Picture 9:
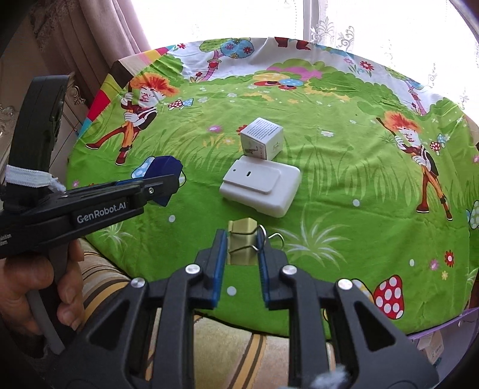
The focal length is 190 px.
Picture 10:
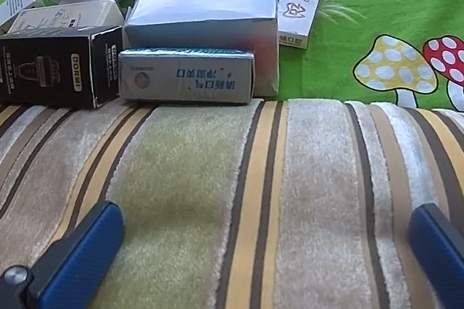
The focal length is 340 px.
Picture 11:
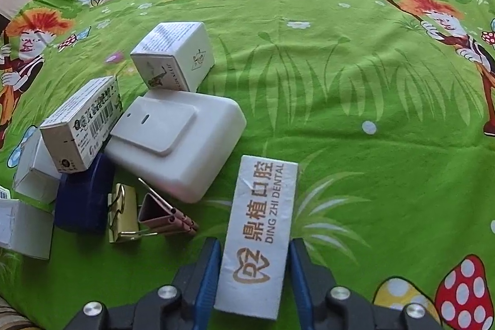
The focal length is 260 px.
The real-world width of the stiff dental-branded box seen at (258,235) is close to 2.9 centimeters.
